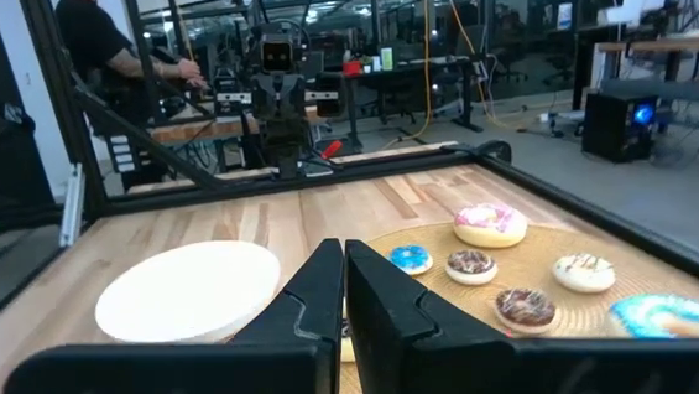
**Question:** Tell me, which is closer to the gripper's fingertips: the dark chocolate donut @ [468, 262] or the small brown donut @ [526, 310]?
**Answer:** small brown donut

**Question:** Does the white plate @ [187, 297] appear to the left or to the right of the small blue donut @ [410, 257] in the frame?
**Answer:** left

